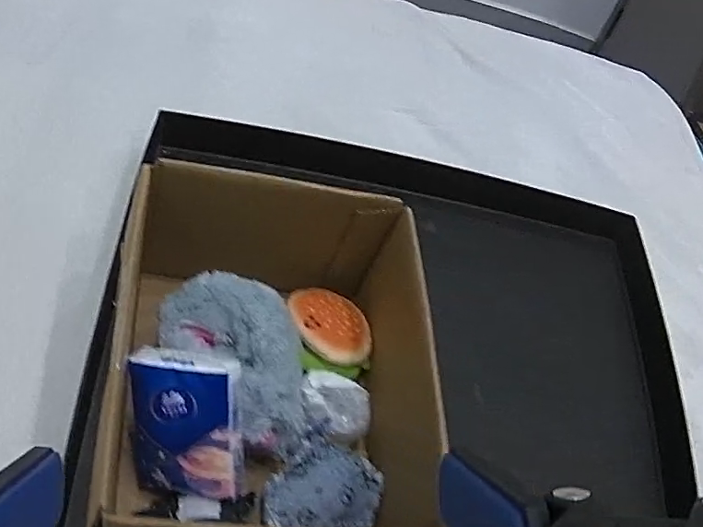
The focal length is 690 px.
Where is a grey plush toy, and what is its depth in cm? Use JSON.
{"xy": [228, 339], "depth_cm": 33.7}
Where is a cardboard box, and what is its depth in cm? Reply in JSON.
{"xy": [407, 324], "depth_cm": 34.6}
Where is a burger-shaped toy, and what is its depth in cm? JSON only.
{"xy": [330, 326], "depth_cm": 37.8}
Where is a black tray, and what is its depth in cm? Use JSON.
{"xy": [537, 344], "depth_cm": 45.5}
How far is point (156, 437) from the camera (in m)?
0.310
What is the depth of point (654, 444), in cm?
42.5
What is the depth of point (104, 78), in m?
0.551
